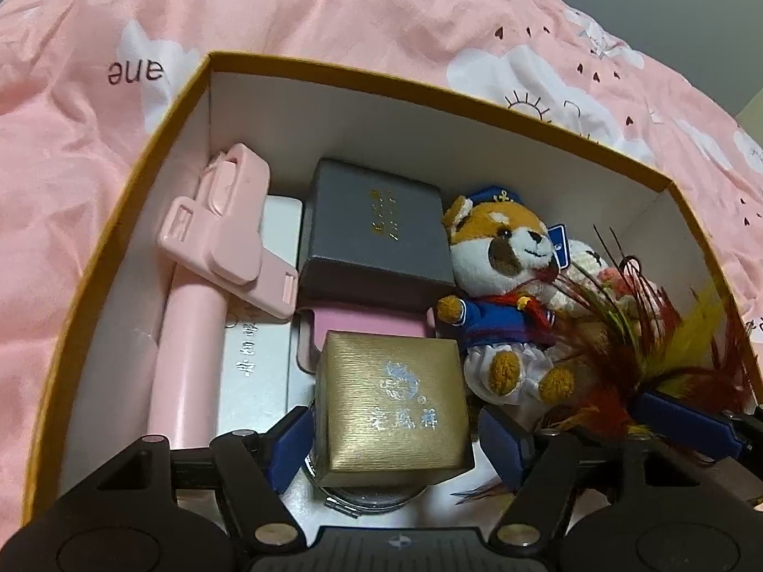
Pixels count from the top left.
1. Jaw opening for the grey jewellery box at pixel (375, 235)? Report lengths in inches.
2.9 inches
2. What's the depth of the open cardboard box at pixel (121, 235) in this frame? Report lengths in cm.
10.8 centimeters
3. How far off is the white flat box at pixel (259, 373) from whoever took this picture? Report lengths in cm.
17.3 centimeters
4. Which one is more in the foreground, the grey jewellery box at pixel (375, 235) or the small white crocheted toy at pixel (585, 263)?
the grey jewellery box
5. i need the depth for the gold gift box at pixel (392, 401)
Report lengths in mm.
150 millimeters
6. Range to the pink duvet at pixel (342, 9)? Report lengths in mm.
276 millimeters
